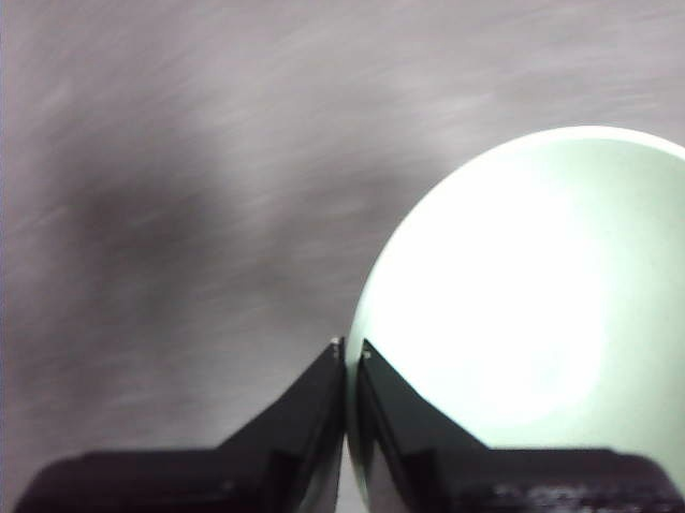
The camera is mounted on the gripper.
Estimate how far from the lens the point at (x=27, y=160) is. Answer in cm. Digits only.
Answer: 23.7
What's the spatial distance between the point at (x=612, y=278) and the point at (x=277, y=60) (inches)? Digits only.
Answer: 8.9
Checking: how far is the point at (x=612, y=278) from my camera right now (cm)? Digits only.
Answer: 15.9
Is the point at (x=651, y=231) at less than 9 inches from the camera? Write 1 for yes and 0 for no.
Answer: 1
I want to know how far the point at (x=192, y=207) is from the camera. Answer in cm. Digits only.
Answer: 25.4
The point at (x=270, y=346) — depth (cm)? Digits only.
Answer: 24.5
